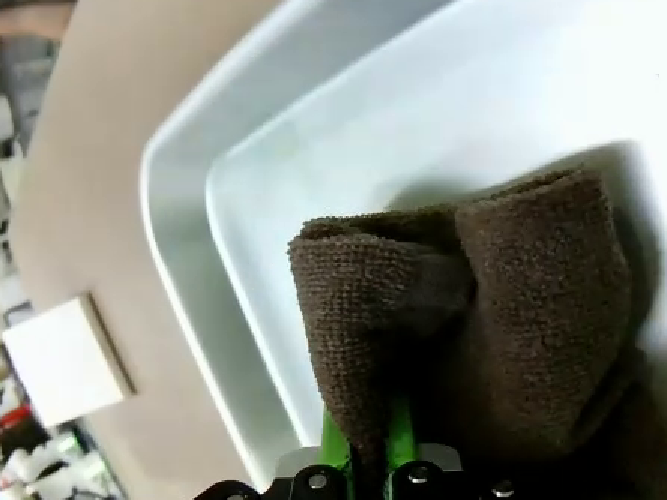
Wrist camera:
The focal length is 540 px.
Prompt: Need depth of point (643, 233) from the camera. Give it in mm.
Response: That's 106 mm.

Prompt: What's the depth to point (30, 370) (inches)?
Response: I'd say 19 in.

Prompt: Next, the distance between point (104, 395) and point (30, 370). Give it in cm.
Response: The distance is about 9 cm.

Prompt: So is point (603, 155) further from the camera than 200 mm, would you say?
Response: No.

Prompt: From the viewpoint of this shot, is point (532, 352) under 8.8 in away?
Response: Yes.

